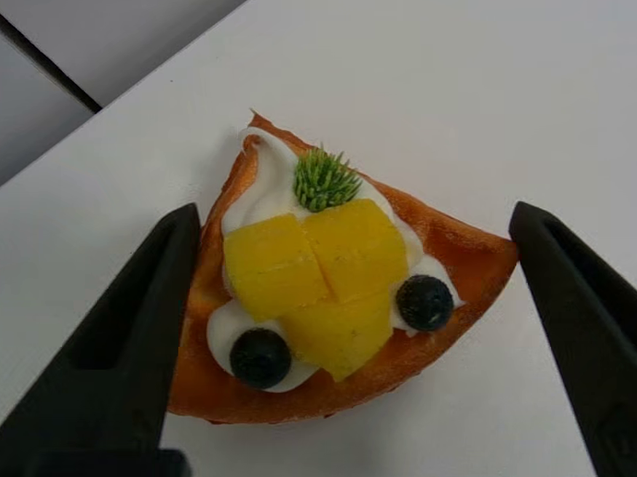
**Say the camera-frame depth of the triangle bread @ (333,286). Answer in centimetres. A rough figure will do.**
10 centimetres

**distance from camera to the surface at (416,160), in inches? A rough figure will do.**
6 inches

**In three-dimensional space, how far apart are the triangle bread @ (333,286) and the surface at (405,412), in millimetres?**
74 millimetres

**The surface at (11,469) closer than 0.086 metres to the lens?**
yes

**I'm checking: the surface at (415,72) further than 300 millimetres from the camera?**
no

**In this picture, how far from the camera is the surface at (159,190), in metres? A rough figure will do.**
0.16 metres

